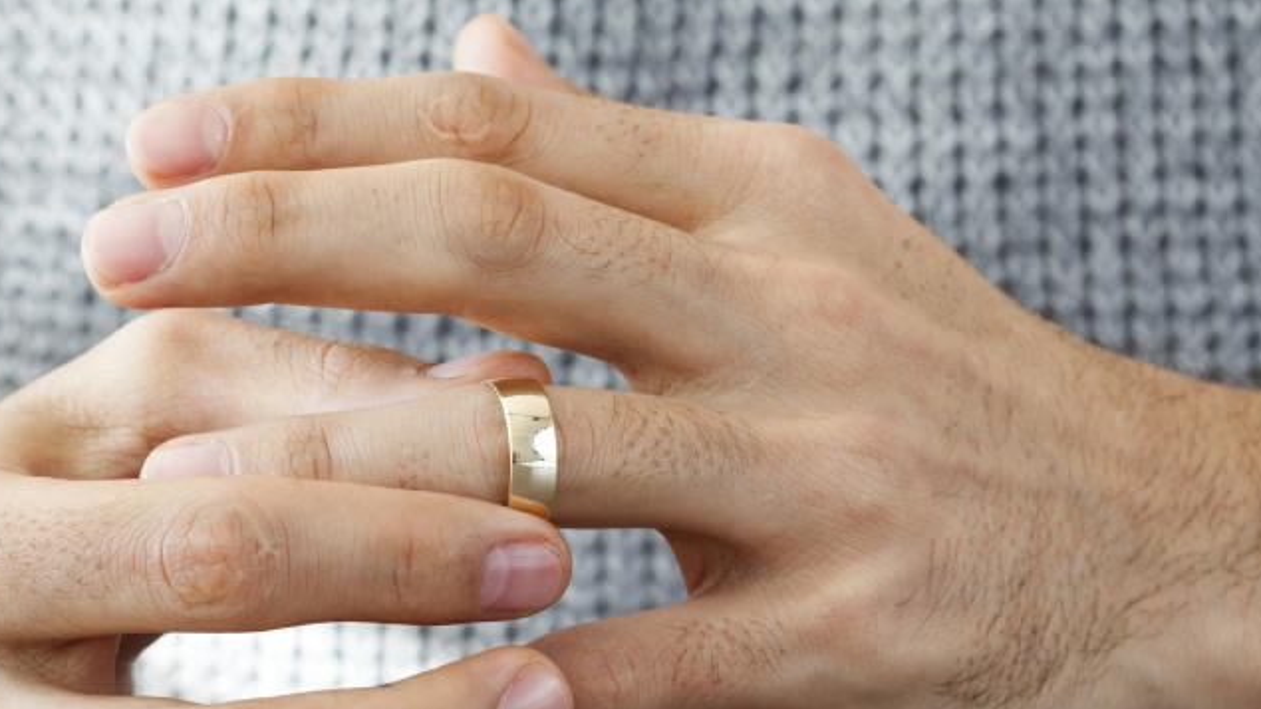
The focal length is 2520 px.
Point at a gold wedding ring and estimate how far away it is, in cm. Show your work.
Pixel: (529, 443)
Opposite edges: (519, 378), (539, 517)
Apparent size = √((539 - 519)² + (517 - 378)²) = 140 px
Actual size ≈ 2.1 cm
Distance = focal length × actual size / apparent size = 2520 × 2.1 / 140 = 37.8 cm
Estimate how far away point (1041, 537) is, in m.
0.433
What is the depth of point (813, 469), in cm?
40.4
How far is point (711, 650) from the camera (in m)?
0.399
